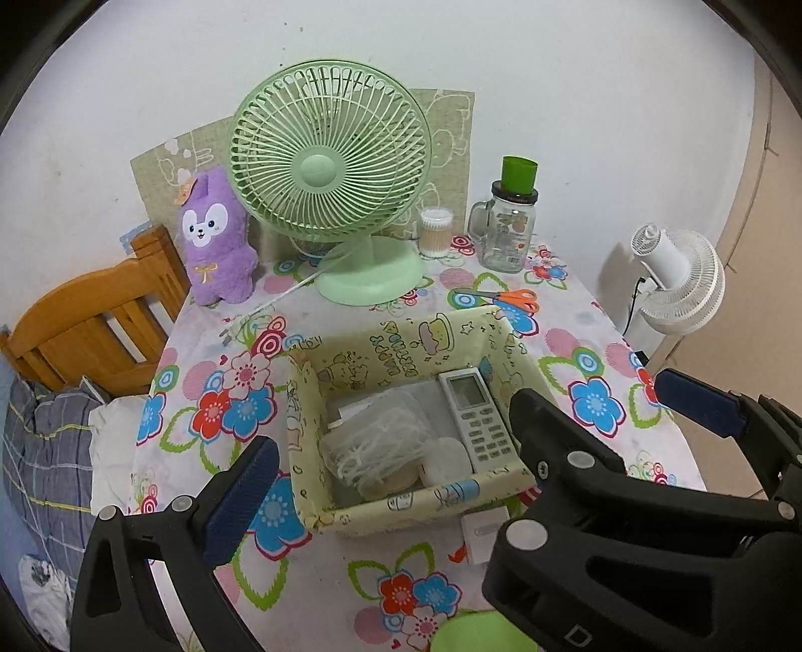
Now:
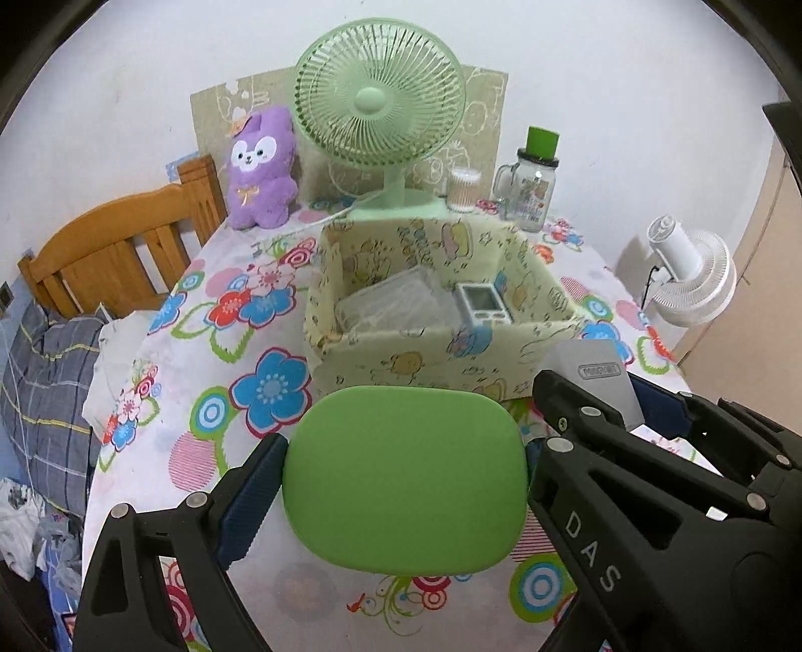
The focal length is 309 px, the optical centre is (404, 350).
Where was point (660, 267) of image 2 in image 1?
[647, 278]
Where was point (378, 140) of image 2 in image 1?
[334, 212]
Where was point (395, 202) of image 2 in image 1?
[364, 262]
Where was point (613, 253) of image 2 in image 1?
[596, 264]
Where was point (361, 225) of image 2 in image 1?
[329, 342]
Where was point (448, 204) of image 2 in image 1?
[420, 249]
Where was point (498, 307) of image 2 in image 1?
[485, 398]
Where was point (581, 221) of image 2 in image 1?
[561, 239]
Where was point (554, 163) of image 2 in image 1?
[533, 198]
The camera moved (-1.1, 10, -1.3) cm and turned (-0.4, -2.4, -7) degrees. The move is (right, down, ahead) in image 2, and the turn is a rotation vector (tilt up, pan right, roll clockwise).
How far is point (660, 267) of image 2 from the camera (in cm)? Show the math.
Match in image 1: (647, 278)
Lens distortion: too large to triangulate
Depth ~ 53.8 cm
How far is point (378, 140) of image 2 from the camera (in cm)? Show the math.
Match in image 1: (334, 212)
Lens distortion: too large to triangulate
Depth ~ 30.4 cm
